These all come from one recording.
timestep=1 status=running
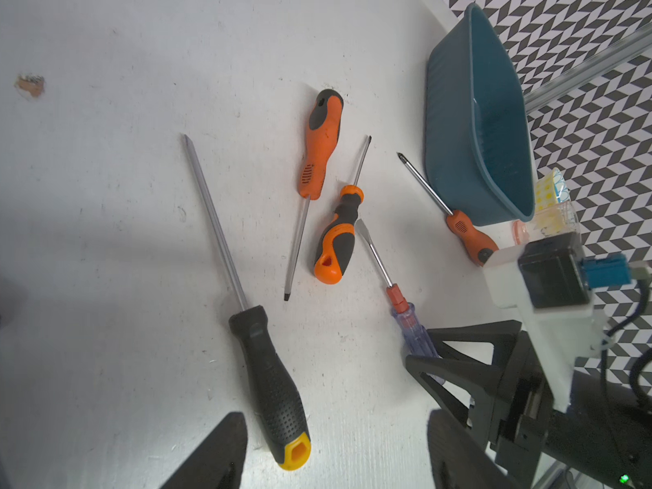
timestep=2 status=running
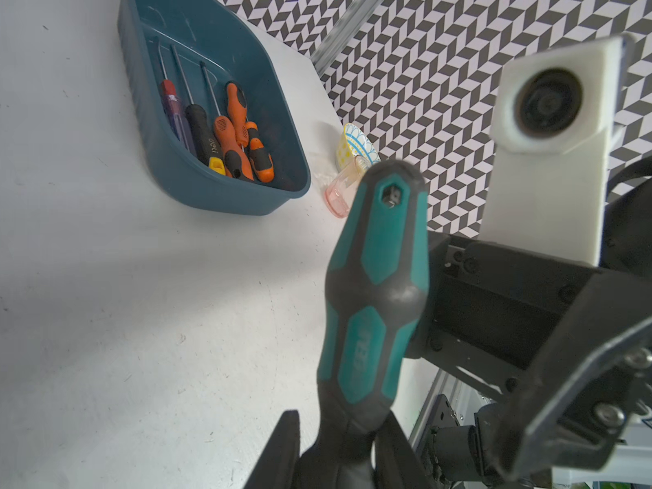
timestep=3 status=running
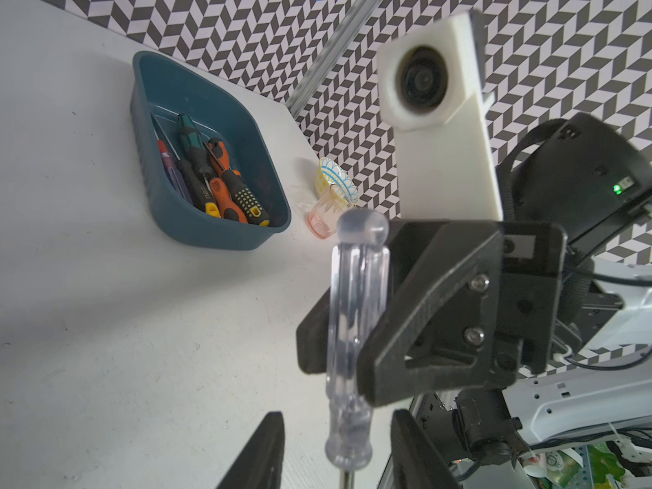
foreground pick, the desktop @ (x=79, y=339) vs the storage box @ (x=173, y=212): desktop
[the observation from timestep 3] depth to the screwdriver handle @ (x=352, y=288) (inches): 3
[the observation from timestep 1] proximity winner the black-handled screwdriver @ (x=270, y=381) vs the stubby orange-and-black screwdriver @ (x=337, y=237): black-handled screwdriver
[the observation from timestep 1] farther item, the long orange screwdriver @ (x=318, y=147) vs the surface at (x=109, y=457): long orange screwdriver @ (x=318, y=147)
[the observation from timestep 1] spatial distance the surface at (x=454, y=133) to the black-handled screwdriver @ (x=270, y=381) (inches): 11
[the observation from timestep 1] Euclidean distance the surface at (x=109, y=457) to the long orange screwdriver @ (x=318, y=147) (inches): 8
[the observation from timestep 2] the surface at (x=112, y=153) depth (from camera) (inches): 9
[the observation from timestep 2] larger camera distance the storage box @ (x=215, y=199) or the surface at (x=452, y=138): surface at (x=452, y=138)
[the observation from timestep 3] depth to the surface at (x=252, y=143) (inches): 17
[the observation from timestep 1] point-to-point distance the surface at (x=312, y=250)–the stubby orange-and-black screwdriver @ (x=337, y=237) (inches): 1
